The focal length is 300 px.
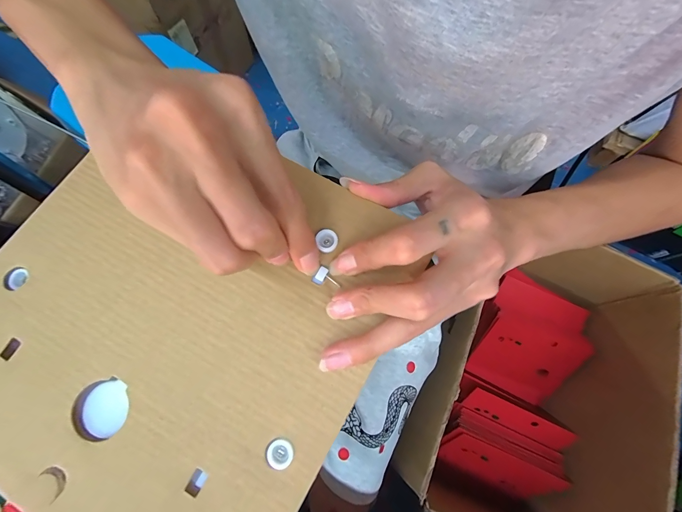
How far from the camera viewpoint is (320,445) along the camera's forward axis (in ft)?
0.494

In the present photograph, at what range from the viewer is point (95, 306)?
0.545ft

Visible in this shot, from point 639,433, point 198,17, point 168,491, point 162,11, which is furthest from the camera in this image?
point 198,17

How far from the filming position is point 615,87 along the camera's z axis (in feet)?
0.566

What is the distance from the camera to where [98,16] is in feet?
0.525

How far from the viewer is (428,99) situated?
0.192 meters

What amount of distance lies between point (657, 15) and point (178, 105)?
0.201 metres

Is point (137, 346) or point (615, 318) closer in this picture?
point (137, 346)

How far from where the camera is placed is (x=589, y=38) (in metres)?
0.142

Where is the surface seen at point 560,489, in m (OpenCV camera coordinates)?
(0.414, 0.440, 0.570)

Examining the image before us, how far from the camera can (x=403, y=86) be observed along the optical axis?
19.3 cm

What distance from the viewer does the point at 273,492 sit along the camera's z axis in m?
0.146

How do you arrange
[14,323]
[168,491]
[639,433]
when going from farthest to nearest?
[639,433], [14,323], [168,491]

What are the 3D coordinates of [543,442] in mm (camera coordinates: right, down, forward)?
(399, 369, 599)

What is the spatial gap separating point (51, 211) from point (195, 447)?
0.164m

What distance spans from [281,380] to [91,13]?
21.8 centimetres

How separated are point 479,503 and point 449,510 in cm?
6.9

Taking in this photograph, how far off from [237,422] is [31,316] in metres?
0.130

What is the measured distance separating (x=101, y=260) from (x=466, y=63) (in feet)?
0.749

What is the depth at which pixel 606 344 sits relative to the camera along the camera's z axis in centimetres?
65.4

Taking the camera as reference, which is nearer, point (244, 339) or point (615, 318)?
point (244, 339)

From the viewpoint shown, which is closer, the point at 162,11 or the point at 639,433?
the point at 639,433

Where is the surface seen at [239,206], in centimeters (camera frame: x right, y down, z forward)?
(-3.9, -1.9, 11.5)
